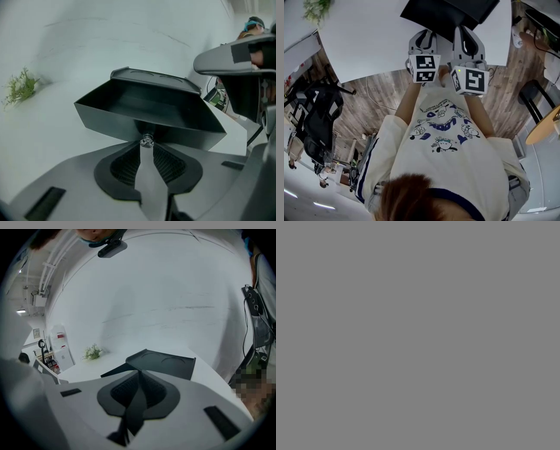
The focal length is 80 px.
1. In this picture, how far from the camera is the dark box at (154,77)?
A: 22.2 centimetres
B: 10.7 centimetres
A: 22.2 centimetres
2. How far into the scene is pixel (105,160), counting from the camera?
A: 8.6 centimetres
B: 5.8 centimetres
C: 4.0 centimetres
B: 5.8 centimetres
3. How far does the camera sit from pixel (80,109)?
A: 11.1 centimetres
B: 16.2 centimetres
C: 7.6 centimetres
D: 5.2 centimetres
A: 11.1 centimetres
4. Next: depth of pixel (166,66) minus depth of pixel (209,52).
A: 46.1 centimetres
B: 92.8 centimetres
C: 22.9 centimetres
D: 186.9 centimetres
A: 46.1 centimetres
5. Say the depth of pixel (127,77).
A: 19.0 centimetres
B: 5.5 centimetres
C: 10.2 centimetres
A: 19.0 centimetres
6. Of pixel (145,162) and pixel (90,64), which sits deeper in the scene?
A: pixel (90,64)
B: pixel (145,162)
A: pixel (90,64)
